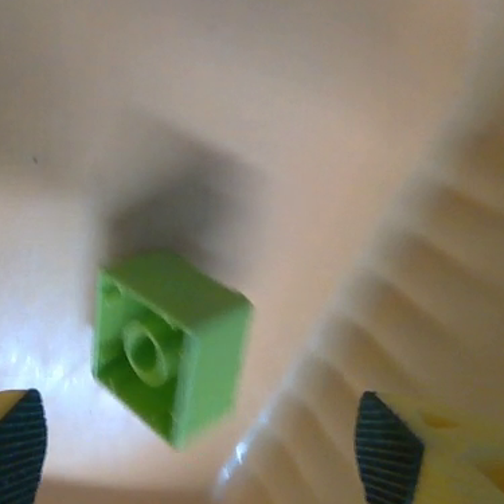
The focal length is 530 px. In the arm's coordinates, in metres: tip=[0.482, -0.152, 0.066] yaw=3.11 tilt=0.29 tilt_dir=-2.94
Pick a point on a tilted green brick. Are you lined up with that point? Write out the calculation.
Tilted green brick: at (171, 346)
Going straight down, the gripper lands at: (180, 365)
Error right in the image ~ 0.000 m
Error up in the image ~ -0.001 m
Image right, in the arm's axes = (cos(yaw), sin(yaw)) = (cos(3.11), sin(3.11)) = (-1.000, 0.032)
Image up, in the arm's axes = (-sin(yaw), cos(yaw)) = (-0.032, -1.000)
Move = error right * image right + error up * image up = 0.000 * (-1.000, 0.032) + (-0.001) * (-0.032, -1.000) = (0.000, 0.001) m
Target = tip + move = (0.482, -0.152) + (0.000, 0.001) = (0.482, -0.151) m
Length of the move = sqrt(0.000**2 + 0.001**2) = 0.001 m
Lined up (within 0.02 m)? 0.001 < 0.02, so yes
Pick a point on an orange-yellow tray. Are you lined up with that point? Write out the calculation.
Orange-yellow tray: at (434, 174)
Going straight down, the gripper lands at: (180, 365)
Error right in the image ~ 0.073 m
Error up in the image ~ 0.027 m
Image right, in the arm's axes = (cos(yaw), sin(yaw)) = (cos(3.11), sin(3.11)) = (-1.000, 0.032)
Image up, in the arm's axes = (-sin(yaw), cos(yaw)) = (-0.032, -1.000)
Move = error right * image right + error up * image up = 0.073 * (-1.000, 0.032) + 0.027 * (-0.032, -1.000) = (-0.074, -0.025) m
Target = tip + move = (0.482, -0.152) + (-0.074, -0.025) = (0.408, -0.177) m
Length of the move = sqrt((-0.074)**2 + (-0.025)**2) = 0.078 m
Lined up (within 0.02 m)? 0.078 >= 0.02, so no
